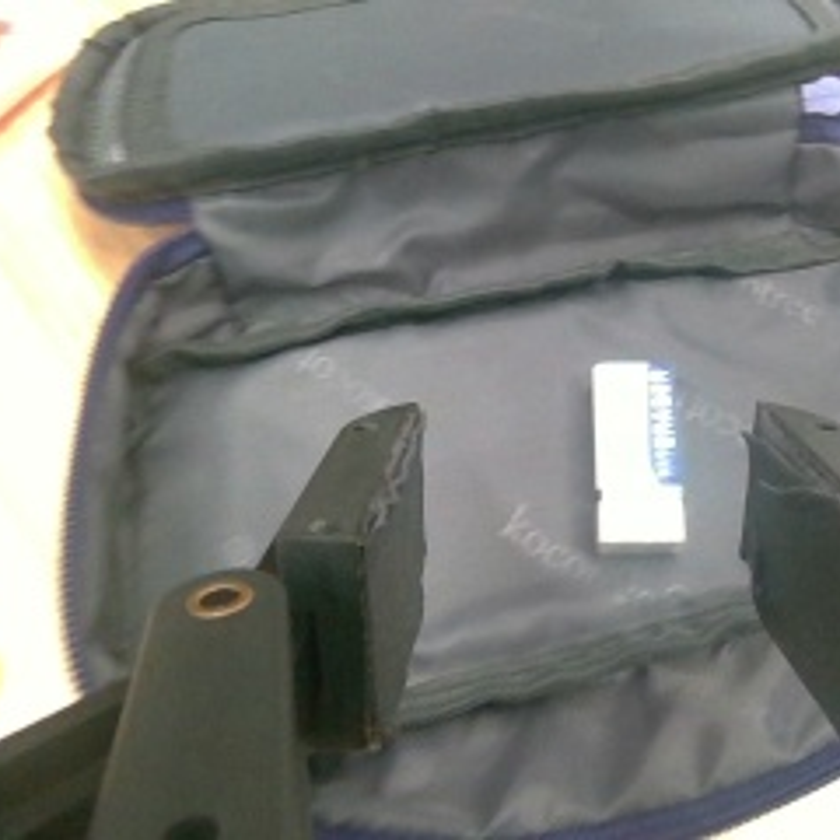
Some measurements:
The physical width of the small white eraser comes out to 17 millimetres.
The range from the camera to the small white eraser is 163 millimetres.
